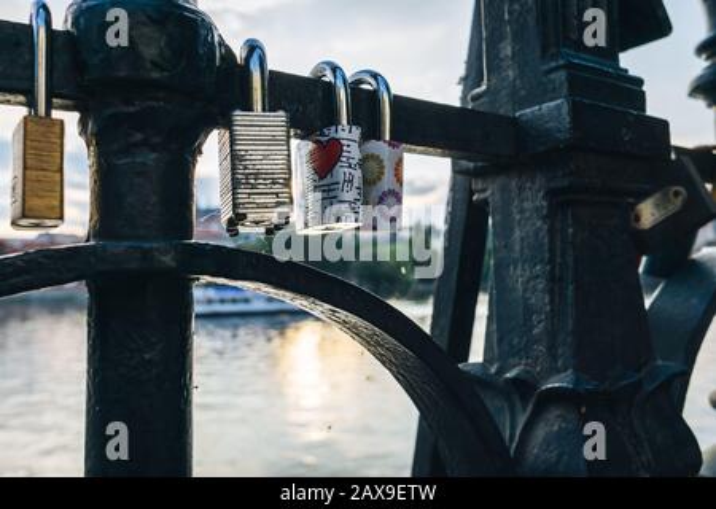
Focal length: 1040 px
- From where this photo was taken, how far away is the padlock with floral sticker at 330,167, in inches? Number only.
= 17.4
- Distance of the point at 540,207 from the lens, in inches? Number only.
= 21.9
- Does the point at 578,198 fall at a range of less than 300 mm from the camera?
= no
